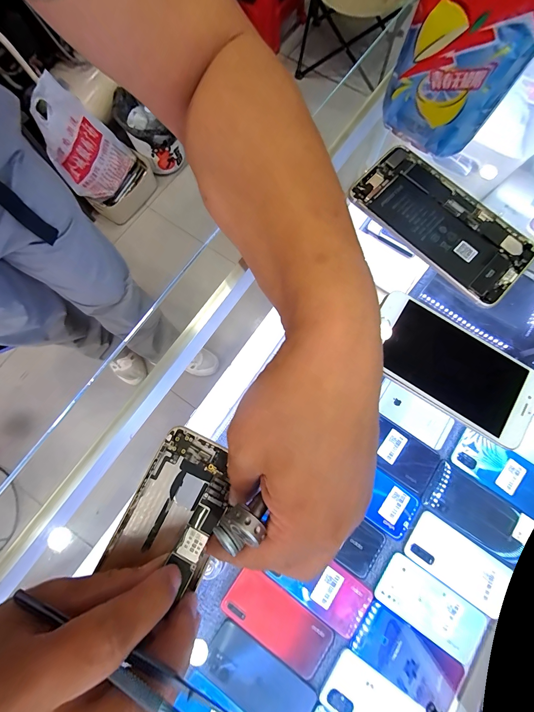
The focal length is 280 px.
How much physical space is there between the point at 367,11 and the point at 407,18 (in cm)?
18.0

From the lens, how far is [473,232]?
245mm

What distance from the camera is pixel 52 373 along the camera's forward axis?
3.655 ft

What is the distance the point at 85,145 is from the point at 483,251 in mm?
1373

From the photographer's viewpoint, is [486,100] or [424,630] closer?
[486,100]

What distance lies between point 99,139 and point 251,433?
4.682ft

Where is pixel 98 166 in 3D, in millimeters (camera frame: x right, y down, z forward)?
(-659, -741, 1112)

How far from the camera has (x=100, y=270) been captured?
630 millimetres

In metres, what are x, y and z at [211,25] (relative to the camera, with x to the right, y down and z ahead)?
(-0.035, -0.209, 0.180)

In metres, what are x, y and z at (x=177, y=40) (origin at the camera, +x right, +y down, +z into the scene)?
(-0.056, -0.198, 0.179)

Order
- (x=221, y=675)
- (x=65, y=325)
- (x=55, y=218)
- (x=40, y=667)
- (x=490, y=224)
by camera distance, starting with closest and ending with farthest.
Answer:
(x=40, y=667)
(x=490, y=224)
(x=221, y=675)
(x=55, y=218)
(x=65, y=325)

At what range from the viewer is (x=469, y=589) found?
42.4cm

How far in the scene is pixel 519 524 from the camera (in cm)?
44.9

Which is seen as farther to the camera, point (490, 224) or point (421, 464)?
point (421, 464)

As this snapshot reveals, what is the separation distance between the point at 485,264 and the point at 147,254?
1.35 m

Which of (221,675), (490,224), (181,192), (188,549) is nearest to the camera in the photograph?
(188,549)

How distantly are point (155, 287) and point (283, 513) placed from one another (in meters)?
1.39

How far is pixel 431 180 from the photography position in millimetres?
256

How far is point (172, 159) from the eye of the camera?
1224 mm

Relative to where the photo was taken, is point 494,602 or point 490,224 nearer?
point 490,224

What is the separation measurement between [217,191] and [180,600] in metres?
0.27

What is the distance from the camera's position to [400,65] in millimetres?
225

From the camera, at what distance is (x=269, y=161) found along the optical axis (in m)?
0.17
